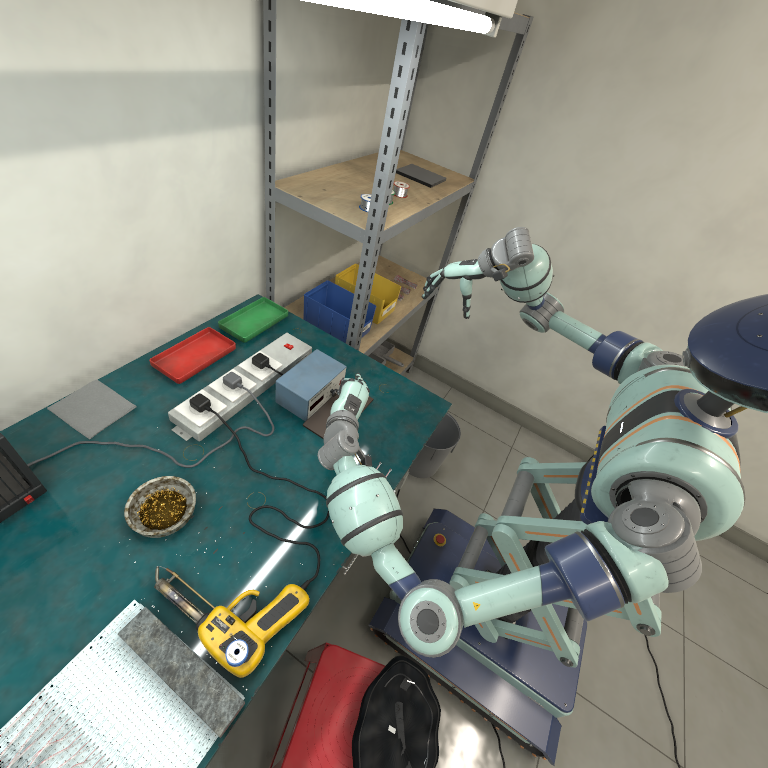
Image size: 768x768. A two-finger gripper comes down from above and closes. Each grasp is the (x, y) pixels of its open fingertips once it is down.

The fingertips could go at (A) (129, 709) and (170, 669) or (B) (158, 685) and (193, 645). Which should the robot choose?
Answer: B

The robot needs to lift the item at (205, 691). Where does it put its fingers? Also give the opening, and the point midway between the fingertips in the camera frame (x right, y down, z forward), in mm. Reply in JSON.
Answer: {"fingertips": [[171, 702], [186, 635]], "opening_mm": 89, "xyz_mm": [-329, 456, 635]}

